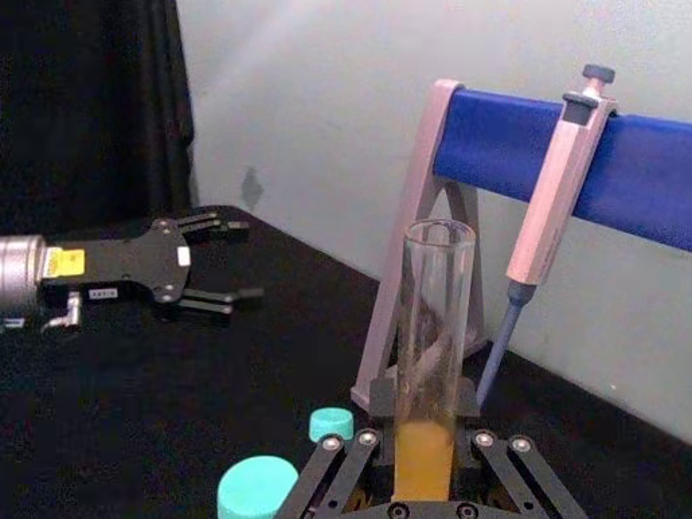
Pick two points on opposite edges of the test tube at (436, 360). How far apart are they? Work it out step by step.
True size ≈ 1.6 cm
Edge pixels: (398, 357), (461, 363)
Apparent size = √((461 - 398)² + (363 - 357)²) = 63 px
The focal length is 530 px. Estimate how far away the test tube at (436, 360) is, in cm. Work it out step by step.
Distance = focal length · true size / apparent size = 530 · 1.6 / 63 = 13.5 cm
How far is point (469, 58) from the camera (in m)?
0.515
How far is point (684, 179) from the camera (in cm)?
29.0
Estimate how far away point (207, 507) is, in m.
0.348
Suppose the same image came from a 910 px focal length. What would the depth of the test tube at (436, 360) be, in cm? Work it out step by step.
Distance = focal length · true size / apparent size = 910 · 1.6 / 63 = 23.1 cm
